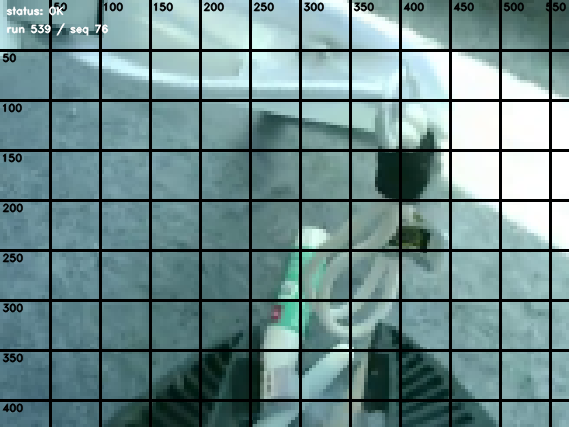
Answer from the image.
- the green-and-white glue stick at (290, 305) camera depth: 0.280 m.
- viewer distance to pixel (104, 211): 0.349 m.
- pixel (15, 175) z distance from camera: 0.374 m.
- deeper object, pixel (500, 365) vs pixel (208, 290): Pixel (208, 290).
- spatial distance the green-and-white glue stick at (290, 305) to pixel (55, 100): 0.244 m.
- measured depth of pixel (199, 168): 0.358 m.
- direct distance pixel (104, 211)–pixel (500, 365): 0.243 m.
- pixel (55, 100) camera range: 0.407 m.
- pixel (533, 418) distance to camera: 0.254 m.
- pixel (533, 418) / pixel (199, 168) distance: 0.234 m.
